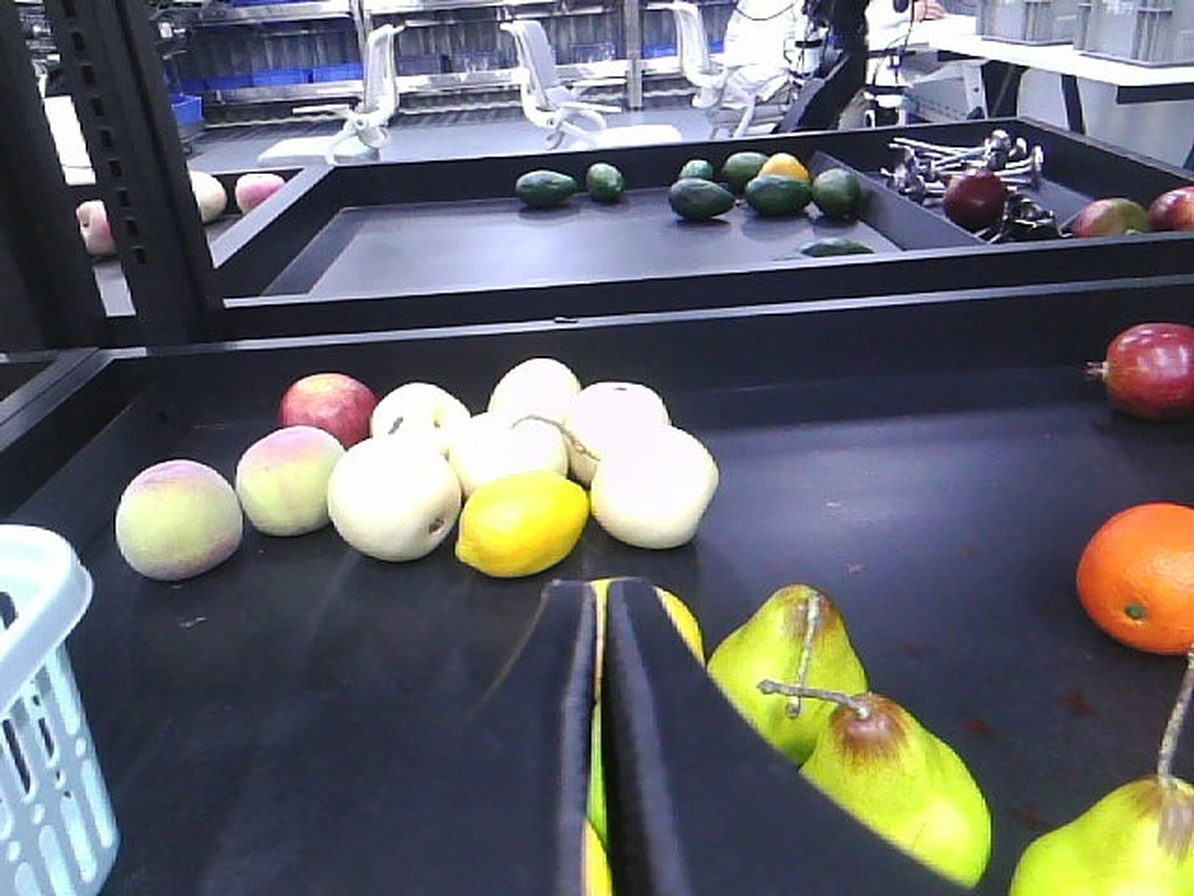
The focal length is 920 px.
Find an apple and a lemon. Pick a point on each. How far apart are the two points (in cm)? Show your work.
Apple: at (392, 490), depth ≈ 59.7 cm
Lemon: at (525, 521), depth ≈ 57.7 cm
Gap across the image ≈ 8.9 cm
Depth gap = 59.7 - 57.7 = 2.0 cm
Total distance = sqrt(gap across the image^2 + depth gap^2) = sqrt(8.9^2 + 2.0^2) = 9.1 cm
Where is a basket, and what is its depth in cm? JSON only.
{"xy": [60, 839], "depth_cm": 37.0}
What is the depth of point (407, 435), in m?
0.671
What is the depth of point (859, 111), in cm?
246.2
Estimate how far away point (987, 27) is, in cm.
287.2
